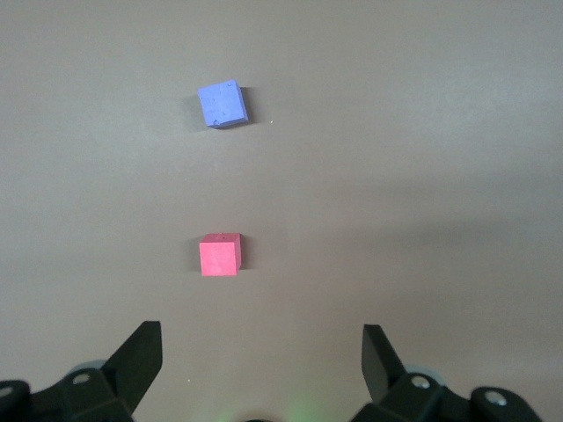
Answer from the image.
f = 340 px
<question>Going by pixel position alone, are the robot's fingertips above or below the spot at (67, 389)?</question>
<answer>The robot's fingertips appear above the spot at (67, 389) in the photo.</answer>
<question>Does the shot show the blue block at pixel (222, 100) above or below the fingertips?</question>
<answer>The blue block at pixel (222, 100) appears above the fingertips in the shot.</answer>
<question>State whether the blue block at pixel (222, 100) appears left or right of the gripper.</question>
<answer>The answer is left.</answer>
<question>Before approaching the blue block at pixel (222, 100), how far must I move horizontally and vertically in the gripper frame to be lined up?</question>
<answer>The gripper should go 0.087 m left and 0.207 m up.</answer>
